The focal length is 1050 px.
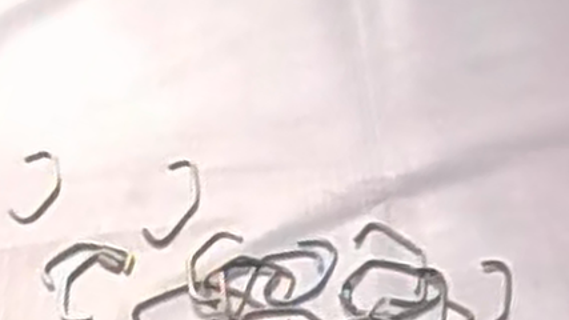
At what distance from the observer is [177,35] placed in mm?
479

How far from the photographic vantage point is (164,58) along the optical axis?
474 millimetres

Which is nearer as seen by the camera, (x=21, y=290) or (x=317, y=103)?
(x=21, y=290)

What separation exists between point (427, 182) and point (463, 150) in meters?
0.022

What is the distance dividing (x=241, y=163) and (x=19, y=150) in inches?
3.76

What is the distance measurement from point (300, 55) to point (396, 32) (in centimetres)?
4.7

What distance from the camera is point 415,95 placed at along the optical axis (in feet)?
1.510

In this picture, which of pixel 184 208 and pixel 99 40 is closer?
pixel 184 208

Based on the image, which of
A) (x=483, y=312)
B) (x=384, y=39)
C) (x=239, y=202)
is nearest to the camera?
(x=483, y=312)

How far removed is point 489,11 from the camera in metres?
0.487

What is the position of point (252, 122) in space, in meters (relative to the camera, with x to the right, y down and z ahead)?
(-0.014, -0.016, 0.452)

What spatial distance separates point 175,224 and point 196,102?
61 millimetres

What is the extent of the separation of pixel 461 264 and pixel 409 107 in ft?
0.277

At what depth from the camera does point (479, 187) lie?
425mm

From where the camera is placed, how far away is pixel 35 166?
0.450 metres

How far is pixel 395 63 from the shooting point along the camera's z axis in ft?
1.552

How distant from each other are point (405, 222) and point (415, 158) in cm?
3.3

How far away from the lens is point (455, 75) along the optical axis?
0.464m

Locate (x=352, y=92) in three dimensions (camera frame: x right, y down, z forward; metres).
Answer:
(0.030, -0.030, 0.464)

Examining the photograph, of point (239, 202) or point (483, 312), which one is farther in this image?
point (239, 202)

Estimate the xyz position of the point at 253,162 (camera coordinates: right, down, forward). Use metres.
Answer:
(-0.013, 0.001, 0.443)

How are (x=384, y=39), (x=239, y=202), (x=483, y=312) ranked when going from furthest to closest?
(x=384, y=39) → (x=239, y=202) → (x=483, y=312)

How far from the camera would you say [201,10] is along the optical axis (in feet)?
1.592
